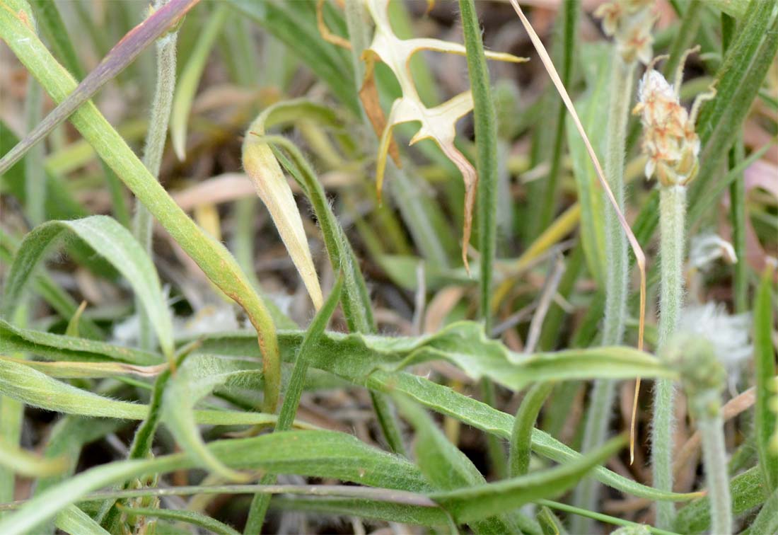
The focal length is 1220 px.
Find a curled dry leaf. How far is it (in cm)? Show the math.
Pixel: (280, 204)
Opposite edges: (249, 126), (320, 307)
Span in the image = √((320 − 249)² + (307 − 126)²) = 194 px
True span ≈ 2.8 cm
Distance from the camera = focal length × true span / span in the image = 1220 × 2.8 / 194 = 17.6 cm
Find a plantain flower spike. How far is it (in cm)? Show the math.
Pixel: (668, 128)
Opposite edges: (660, 57), (675, 184)
Span in the image = √((675 − 660)² + (184 − 57)²) = 128 px
True span ≈ 1.6 cm
Distance from the camera = focal length × true span / span in the image = 1220 × 1.6 / 128 = 15.2 cm
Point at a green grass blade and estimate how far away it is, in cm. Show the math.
Pixel: (502, 427)
Opposite edges: (371, 374), (686, 500)
Span in the image = √((686 − 371)² + (500 − 374)²) = 339 px
True span ≈ 4.5 cm
Distance from the camera = focal length × true span / span in the image = 1220 × 4.5 / 339 = 16.2 cm
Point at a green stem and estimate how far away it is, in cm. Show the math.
Pixel: (665, 330)
Opposite edges: (660, 526), (677, 185)
Span in the image = √((677 − 660)² + (526 − 185)²) = 341 px
True span ≈ 4.5 cm
Distance from the camera = focal length × true span / span in the image = 1220 × 4.5 / 341 = 16.1 cm
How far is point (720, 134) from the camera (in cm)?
19.3
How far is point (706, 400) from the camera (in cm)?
12.9
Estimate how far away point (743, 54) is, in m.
0.180
